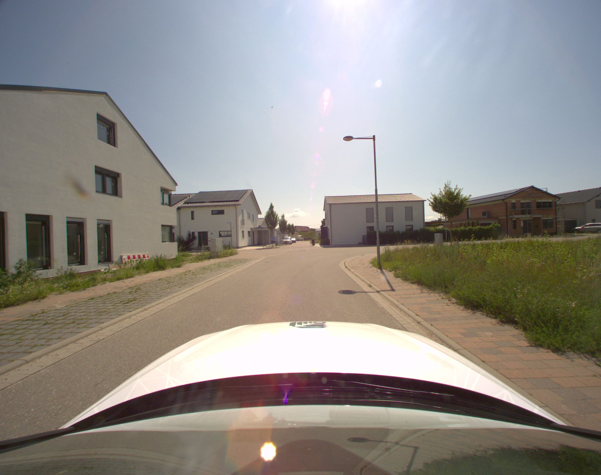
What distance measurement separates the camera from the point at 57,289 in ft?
21.3

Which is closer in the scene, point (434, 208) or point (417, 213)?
point (434, 208)

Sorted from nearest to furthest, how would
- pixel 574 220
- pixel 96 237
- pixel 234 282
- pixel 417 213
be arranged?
pixel 234 282
pixel 96 237
pixel 417 213
pixel 574 220

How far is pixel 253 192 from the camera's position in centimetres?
3758

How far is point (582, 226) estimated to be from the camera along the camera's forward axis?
3581 cm

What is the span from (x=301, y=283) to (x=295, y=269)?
353 centimetres

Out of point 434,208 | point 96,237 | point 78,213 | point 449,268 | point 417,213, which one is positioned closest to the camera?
point 449,268

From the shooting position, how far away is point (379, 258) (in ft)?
37.7

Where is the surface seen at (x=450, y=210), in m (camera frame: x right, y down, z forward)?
(13.99, -2.48, 21.64)

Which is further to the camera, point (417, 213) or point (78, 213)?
point (417, 213)

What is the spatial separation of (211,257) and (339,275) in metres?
11.2

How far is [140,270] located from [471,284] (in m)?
11.5

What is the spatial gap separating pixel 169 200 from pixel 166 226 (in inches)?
84.0

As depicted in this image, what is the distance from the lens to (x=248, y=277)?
29.0 ft

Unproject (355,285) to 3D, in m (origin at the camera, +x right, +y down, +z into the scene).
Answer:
(1.59, 1.54, 7.09)

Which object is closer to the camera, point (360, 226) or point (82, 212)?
point (82, 212)

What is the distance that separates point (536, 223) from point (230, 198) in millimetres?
47526

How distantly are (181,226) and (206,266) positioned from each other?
22.8m

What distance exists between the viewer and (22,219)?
8.65 metres

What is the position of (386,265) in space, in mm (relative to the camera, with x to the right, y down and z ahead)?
(3771, 1354, 10355)

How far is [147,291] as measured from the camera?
20.7ft

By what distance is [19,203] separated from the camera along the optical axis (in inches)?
337

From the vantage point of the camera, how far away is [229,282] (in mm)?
7682
